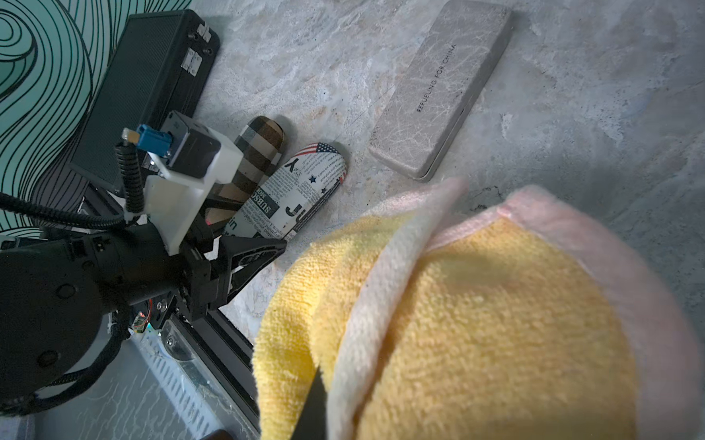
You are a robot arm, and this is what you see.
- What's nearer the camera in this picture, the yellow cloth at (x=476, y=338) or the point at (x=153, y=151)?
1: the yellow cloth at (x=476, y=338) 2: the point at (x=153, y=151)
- 1: the yellow cloth at (x=476, y=338)
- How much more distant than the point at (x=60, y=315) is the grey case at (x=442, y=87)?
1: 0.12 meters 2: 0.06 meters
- 1: 0.12 meters
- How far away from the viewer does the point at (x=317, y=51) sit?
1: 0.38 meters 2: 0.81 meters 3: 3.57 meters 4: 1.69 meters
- 1: 0.38 meters
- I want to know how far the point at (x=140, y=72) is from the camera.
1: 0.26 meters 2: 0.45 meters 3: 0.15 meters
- 2: 0.45 meters
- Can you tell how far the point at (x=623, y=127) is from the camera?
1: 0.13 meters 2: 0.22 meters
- 2: 0.22 meters
